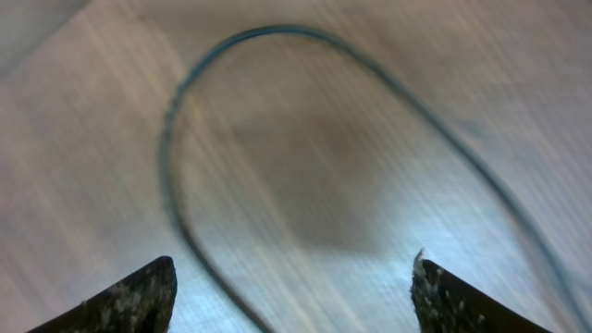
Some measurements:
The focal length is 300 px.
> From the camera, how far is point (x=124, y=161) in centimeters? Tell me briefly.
Around 19.6 cm.
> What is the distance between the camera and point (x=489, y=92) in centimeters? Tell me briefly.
Somewhere near 17.2 cm.
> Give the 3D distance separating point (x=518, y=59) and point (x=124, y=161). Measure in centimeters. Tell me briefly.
That's roughly 24.8 cm.
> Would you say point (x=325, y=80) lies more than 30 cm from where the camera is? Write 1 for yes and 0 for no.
0
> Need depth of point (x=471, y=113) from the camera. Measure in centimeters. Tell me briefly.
It's roughly 17.3 cm from the lens.
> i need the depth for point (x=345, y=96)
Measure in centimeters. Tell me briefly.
It's roughly 18.1 cm from the lens.
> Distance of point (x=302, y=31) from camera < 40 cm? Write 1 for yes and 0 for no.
1
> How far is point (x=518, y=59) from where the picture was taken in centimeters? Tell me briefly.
Around 17.0 cm.
